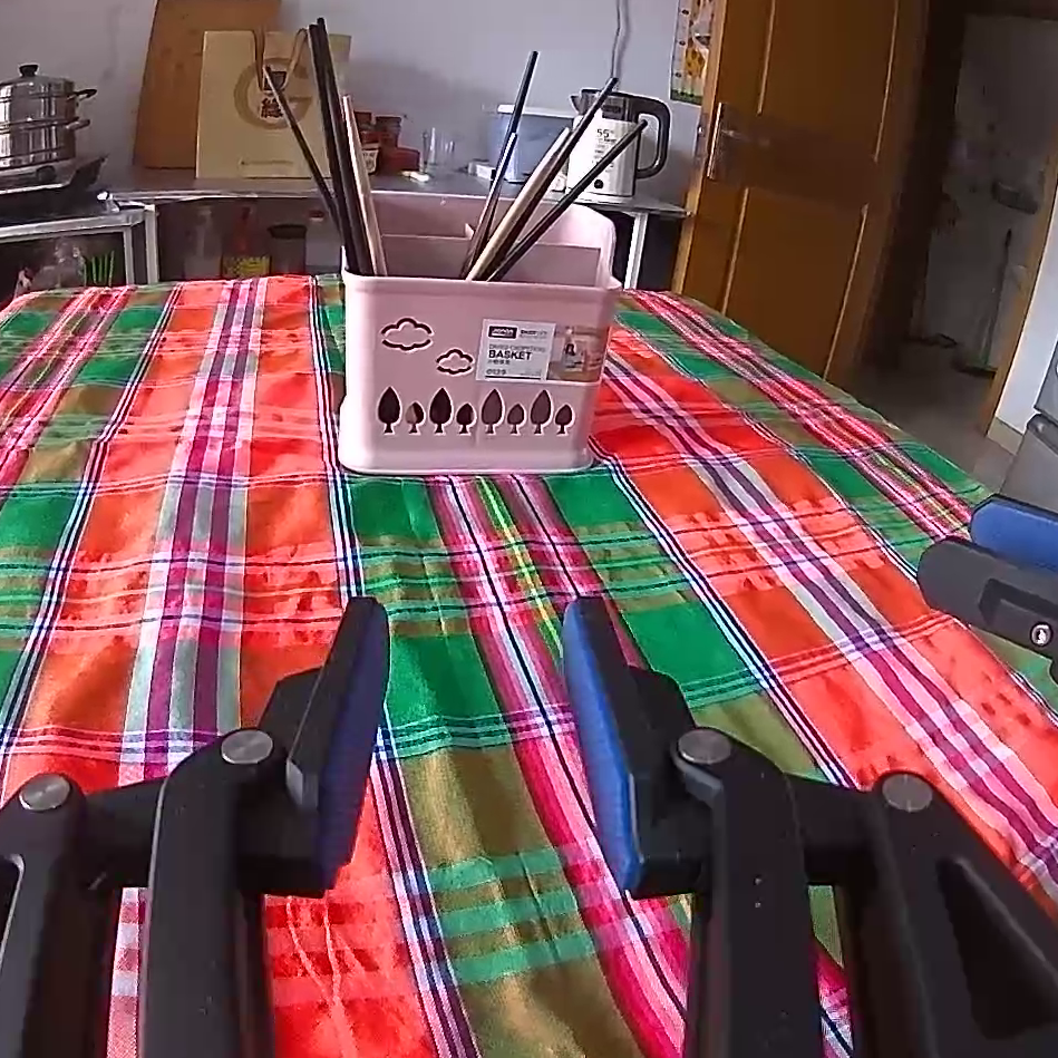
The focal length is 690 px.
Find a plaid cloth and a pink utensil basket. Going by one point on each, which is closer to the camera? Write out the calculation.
Plaid cloth: pixel (77, 566), depth: about 26.9 cm
Pink utensil basket: pixel (462, 376), depth: about 36.1 cm
Comparison: 26.9 < 36.1
Answer: plaid cloth
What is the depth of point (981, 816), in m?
0.183
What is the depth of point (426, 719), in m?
0.227
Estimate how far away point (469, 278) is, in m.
0.341
